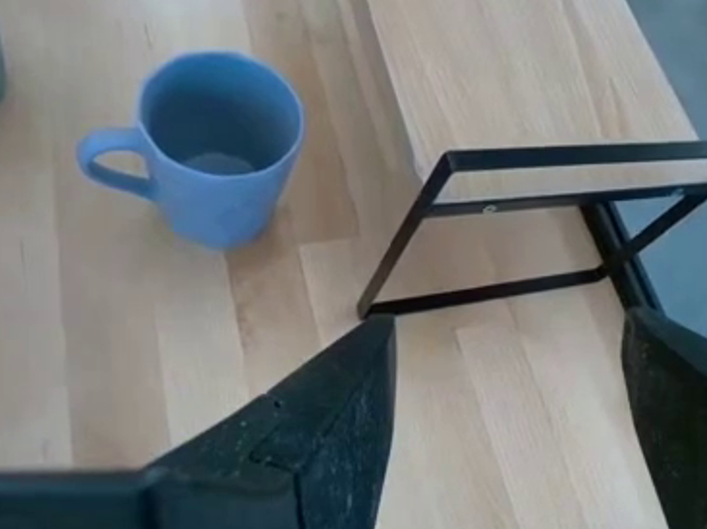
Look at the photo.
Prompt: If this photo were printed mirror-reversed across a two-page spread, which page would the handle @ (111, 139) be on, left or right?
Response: right

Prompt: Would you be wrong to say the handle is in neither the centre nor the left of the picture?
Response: yes

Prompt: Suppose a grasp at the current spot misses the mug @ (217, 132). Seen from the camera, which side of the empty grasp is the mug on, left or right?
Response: left

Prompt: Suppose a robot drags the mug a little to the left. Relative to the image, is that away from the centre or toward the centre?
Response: away from the centre

